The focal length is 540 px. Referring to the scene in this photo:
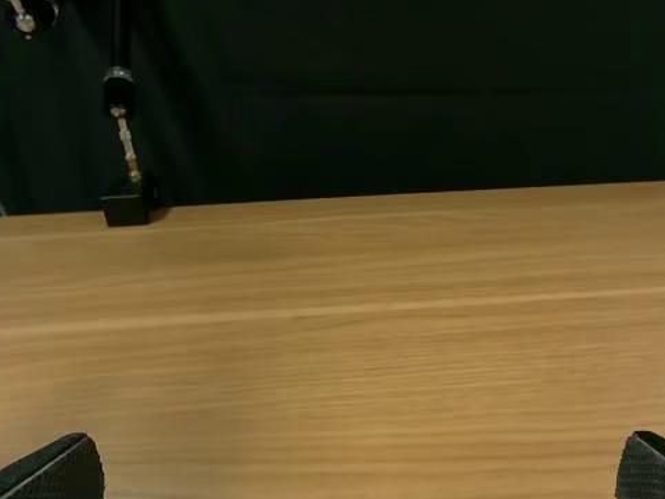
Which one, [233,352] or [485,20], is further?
[485,20]

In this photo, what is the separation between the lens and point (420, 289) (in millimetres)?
445

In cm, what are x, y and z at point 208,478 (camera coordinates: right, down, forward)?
(-6.7, 12.4, 28.8)

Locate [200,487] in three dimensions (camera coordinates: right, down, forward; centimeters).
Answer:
(-7.0, 12.7, 28.4)

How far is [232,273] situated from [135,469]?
215 millimetres

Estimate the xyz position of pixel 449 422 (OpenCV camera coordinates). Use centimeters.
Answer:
(7.0, 10.3, 31.3)

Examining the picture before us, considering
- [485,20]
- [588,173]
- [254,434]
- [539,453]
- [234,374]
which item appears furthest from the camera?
[588,173]

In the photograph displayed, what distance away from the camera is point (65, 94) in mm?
685

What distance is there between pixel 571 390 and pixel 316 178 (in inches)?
19.08

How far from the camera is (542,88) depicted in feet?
2.222

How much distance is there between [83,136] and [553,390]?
2.100 feet

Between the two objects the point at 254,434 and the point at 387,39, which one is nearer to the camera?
the point at 254,434

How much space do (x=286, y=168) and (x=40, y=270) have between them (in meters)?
0.335

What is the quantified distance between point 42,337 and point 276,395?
0.662 feet

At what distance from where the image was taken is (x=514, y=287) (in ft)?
1.438

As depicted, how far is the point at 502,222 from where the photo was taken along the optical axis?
1.802ft

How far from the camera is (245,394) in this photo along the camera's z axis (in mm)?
346

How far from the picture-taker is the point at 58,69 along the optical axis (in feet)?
2.199

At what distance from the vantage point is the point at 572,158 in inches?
28.17

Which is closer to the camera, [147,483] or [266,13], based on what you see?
[147,483]

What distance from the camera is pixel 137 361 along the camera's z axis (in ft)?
1.258

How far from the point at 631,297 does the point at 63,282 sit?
0.485 meters

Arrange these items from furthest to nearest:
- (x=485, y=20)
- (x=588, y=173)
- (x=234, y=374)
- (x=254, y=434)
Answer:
(x=588, y=173) → (x=485, y=20) → (x=234, y=374) → (x=254, y=434)
